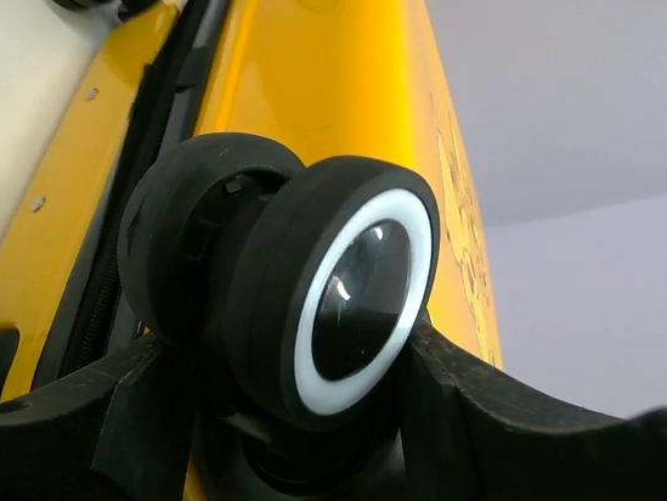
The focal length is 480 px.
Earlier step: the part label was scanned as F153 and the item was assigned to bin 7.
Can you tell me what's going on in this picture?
A black round-ended object with a white ring around a glossy dark center sits between dark gripper fingers, with a bright yellow surface behind it.
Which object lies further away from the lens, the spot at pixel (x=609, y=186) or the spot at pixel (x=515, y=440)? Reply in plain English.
The spot at pixel (x=609, y=186) sits farther back.
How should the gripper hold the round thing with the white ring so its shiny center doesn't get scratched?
Grip it gently by its dark outer rim and keep the jaws off the glossy center.
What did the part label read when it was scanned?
It read F153.
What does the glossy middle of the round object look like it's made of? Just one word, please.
Plastic
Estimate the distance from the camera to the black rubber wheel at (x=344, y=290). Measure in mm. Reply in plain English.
I'd say 101 millimetres.
